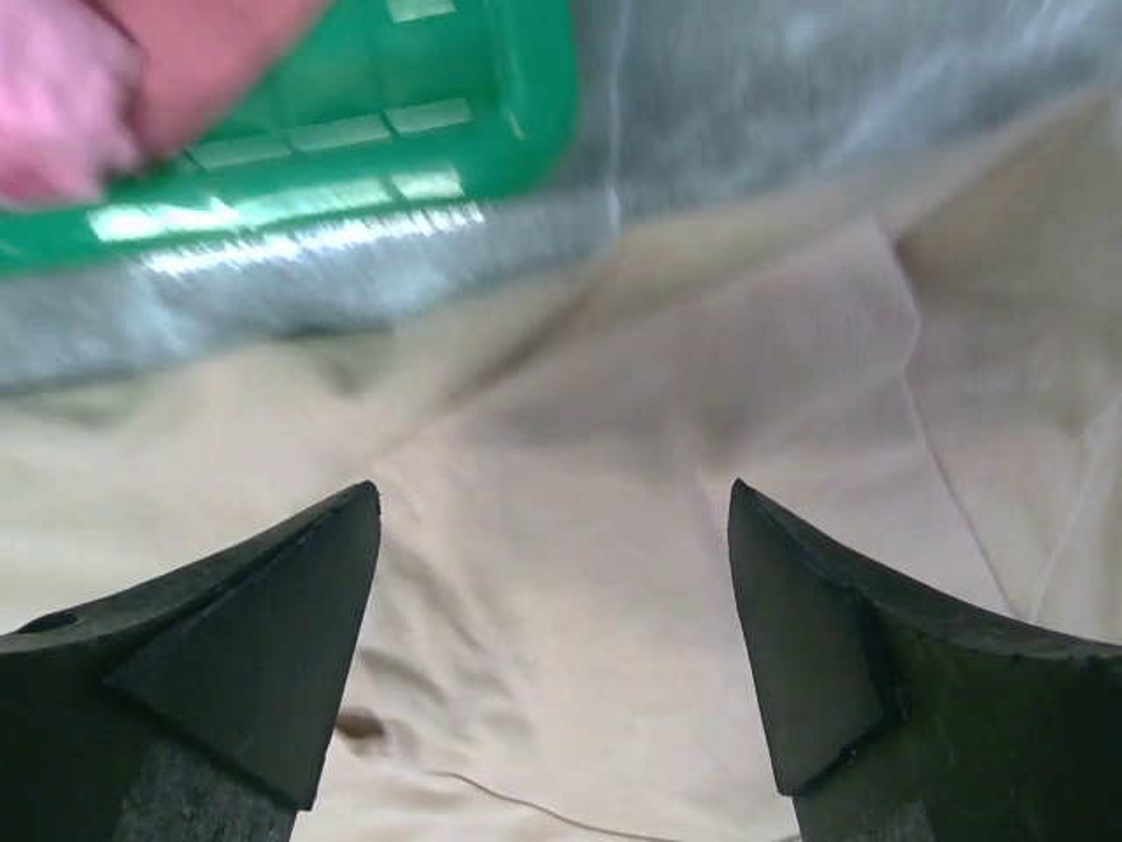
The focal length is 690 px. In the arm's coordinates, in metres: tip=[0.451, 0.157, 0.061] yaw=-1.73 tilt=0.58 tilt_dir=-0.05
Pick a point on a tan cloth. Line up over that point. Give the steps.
Tan cloth: at (882, 346)
Where the gripper would land: (569, 436)
Gap right in the picture ≈ 0.082 m
Gap up in the picture ≈ 0.025 m
Picture right, in the arm's axes = (cos(yaw), sin(yaw)) = (cos(-1.73), sin(-1.73)) = (-0.159, -0.987)
Picture up, in the arm's axes = (-sin(yaw), cos(yaw)) = (0.987, -0.159)
Move = gap right · picture right + gap up · picture up = 0.082 · (-0.159, -0.987) + 0.025 · (0.987, -0.159) = (0.012, -0.085) m
Goal = tip + move = (0.451, 0.157) + (0.012, -0.085) = (0.463, 0.072) m
Distance to move = √(0.012² + (-0.085)²) = 0.086 m
Lined up before the move (within 0.02 m)? 0.086 ≥ 0.02, so no
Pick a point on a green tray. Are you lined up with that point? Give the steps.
Green tray: at (411, 104)
Where the gripper would land: (569, 436)
Gap right in the picture ≈ -0.037 m
Gap up in the picture ≈ 0.084 m
Picture right, in the arm's axes = (cos(yaw), sin(yaw)) = (cos(-1.73), sin(-1.73)) = (-0.159, -0.987)
Picture up, in the arm's axes = (-sin(yaw), cos(yaw)) = (0.987, -0.159)
Move = gap right · picture right + gap up · picture up = -0.037 · (-0.159, -0.987) + 0.084 · (0.987, -0.159) = (0.089, 0.023) m
Goal = tip + move = (0.451, 0.157) + (0.089, 0.023) = (0.540, 0.180) m
Distance to move = √(0.089² + 0.023²) = 0.092 m
Lined up (within 0.02 m)? 0.092 ≥ 0.02, so no
